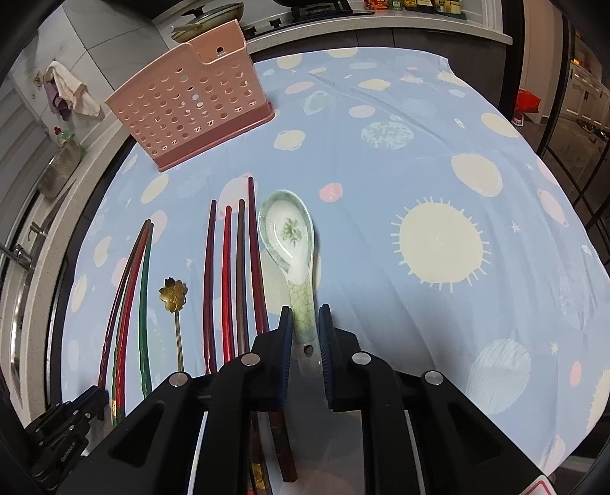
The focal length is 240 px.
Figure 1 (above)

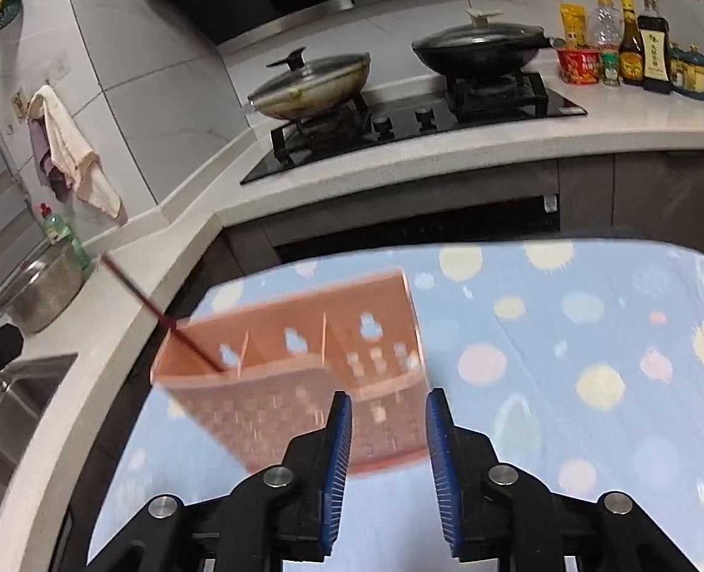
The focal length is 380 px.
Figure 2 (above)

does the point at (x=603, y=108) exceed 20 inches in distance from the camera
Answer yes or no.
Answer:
Yes
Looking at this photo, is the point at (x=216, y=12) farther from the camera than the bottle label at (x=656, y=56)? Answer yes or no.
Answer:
Yes
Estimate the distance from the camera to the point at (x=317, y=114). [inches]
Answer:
34.9 inches
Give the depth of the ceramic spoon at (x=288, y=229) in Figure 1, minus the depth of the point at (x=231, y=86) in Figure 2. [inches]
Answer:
-37.8 inches
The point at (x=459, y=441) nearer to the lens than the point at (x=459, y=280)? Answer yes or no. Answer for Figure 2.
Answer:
Yes
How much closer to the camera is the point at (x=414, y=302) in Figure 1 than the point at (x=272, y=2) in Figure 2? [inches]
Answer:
28.7 inches
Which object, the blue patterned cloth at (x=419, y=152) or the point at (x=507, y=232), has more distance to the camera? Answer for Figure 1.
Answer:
The blue patterned cloth at (x=419, y=152)
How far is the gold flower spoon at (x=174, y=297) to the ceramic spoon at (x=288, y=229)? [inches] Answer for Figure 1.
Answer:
4.0 inches
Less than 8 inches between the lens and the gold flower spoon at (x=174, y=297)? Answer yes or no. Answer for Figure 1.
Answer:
Yes
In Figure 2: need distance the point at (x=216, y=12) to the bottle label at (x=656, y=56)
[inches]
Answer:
47.0 inches
